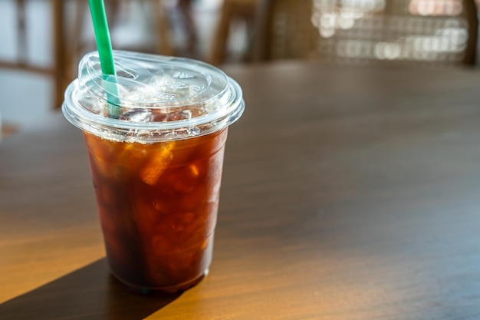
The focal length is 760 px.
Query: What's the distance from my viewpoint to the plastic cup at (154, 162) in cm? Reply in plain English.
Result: The estimated depth of the plastic cup at (154, 162) from the camera is 40.6 cm.
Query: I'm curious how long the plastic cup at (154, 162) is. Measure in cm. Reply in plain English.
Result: Judging from the image, the plastic cup at (154, 162) is about 12.9 cm long.
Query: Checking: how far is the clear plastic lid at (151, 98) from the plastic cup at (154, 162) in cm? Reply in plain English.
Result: A straight line from the clear plastic lid at (151, 98) to the plastic cup at (154, 162) would be 3.5 cm long.
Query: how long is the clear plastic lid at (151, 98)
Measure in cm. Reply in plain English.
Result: The longest measurement of the clear plastic lid at (151, 98) is around 9.8 cm.
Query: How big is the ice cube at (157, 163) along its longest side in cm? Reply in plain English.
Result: End to end, the ice cube at (157, 163) spans about 2.7 cm.
